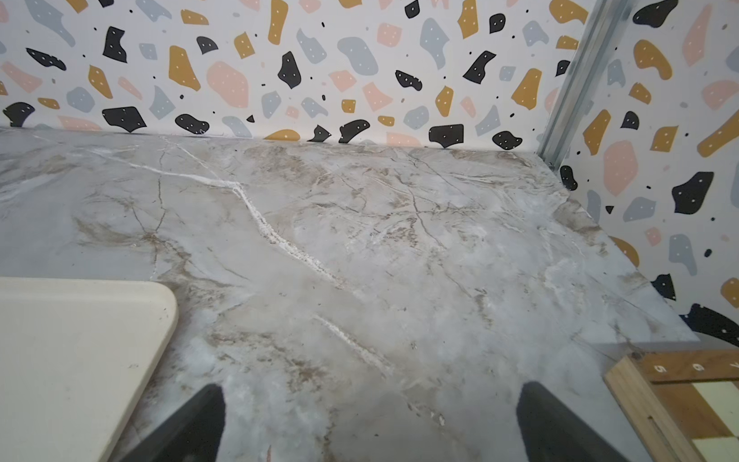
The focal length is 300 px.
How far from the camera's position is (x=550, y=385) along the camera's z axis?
0.198m

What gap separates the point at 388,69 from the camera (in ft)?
1.384

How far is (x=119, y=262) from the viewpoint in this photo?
0.255m

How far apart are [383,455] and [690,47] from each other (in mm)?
450

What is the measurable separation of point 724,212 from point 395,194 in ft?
0.994

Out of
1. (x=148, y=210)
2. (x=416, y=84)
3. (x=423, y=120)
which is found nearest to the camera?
(x=148, y=210)

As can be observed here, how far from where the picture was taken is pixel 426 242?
11.56 inches

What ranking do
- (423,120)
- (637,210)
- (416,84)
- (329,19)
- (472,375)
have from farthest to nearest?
(423,120) → (416,84) → (329,19) → (637,210) → (472,375)

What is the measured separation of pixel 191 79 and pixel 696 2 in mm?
598

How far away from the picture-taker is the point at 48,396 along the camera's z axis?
17.5 cm

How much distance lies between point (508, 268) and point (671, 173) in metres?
0.216

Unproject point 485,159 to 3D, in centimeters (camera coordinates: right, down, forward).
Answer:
(16.6, -9.6, 42.9)

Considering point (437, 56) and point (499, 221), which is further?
point (437, 56)

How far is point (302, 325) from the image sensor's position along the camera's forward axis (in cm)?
22.1

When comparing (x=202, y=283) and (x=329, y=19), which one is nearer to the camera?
(x=202, y=283)

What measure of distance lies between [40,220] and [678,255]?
0.623m

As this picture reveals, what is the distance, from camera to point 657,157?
1.079 feet

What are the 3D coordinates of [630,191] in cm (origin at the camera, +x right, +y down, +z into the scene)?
(31.4, -4.5, 35.8)

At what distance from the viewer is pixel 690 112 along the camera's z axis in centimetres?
29.8

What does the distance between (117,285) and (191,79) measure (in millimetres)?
323

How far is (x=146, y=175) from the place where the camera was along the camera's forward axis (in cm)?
35.3

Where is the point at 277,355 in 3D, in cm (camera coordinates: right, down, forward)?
(-6.1, 7.8, 20.4)

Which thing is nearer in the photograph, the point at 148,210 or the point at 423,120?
the point at 148,210
